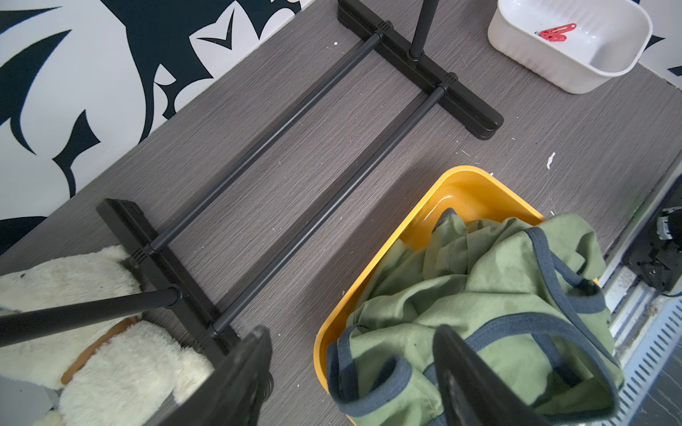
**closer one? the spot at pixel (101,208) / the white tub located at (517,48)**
spot at pixel (101,208)

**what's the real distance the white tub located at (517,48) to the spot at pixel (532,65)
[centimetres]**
4.5

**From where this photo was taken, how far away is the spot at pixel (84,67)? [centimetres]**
33.7

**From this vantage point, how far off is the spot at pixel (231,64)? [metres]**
0.491

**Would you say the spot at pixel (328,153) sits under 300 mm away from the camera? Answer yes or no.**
no

